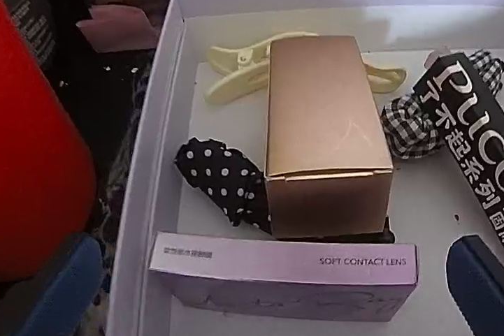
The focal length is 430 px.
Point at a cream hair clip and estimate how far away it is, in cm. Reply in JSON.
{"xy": [234, 73], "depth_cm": 22.7}
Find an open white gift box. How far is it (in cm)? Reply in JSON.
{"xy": [147, 199], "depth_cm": 16.2}
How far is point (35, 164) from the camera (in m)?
0.156
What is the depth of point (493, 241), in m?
0.176
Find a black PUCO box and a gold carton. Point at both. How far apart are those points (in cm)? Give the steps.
Black PUCO box: pixel (489, 171), depth ≈ 16.5 cm
Gold carton: pixel (328, 122), depth ≈ 16.1 cm
Gap across the image ≈ 7.4 cm
Depth gap = 16.5 - 16.1 = 0.4 cm
Total distance = √(gap across the image² + depth gap²) = √(7.4² + 0.4²) = 7.4 cm
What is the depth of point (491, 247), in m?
0.175
